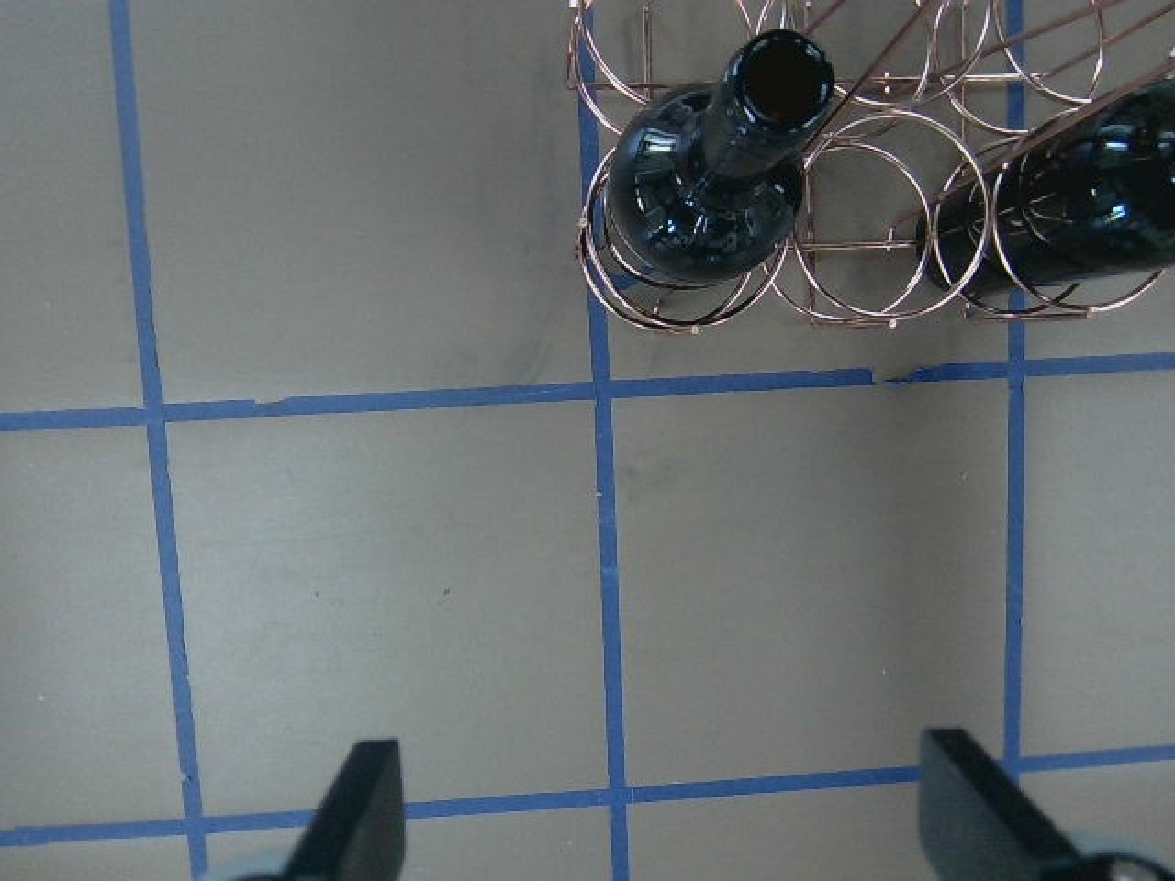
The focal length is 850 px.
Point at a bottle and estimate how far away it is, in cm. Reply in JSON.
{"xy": [707, 173], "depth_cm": 27.2}
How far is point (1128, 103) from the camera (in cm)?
31.0
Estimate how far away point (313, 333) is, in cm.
46.2
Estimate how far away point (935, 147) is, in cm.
46.8
